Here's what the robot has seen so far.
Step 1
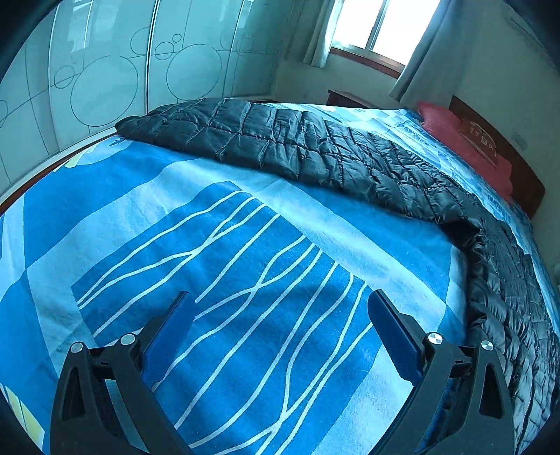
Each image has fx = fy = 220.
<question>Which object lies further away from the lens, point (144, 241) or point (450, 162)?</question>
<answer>point (450, 162)</answer>
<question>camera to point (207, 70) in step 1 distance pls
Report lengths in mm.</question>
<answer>1254 millimeters</answer>
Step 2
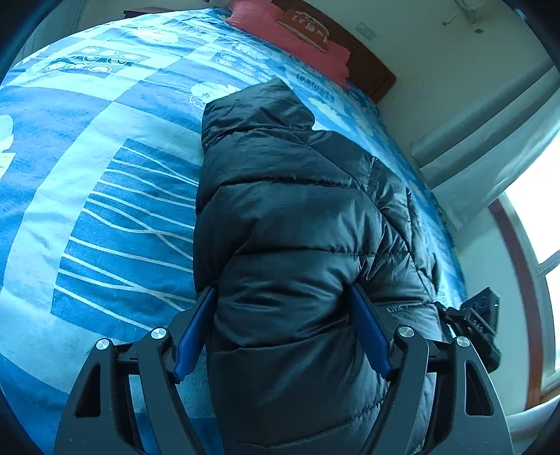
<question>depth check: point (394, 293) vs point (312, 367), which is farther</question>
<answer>point (394, 293)</answer>
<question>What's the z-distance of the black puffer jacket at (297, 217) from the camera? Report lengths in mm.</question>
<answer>98 millimeters</answer>
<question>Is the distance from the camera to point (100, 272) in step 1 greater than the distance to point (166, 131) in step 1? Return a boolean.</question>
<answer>false</answer>
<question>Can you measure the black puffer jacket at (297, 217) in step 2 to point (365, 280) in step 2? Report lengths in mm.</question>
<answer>54 millimeters</answer>
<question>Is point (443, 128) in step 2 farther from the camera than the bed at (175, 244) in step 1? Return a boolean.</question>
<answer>true</answer>
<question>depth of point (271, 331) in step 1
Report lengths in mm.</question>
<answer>106 millimeters</answer>
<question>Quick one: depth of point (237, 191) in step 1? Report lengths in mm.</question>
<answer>164 millimeters</answer>
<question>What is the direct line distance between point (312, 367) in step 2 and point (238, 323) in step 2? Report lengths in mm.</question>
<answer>39 millimeters</answer>
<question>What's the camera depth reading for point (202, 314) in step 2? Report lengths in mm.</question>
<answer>89 millimeters</answer>
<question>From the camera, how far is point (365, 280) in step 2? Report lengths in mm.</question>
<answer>114 millimeters</answer>
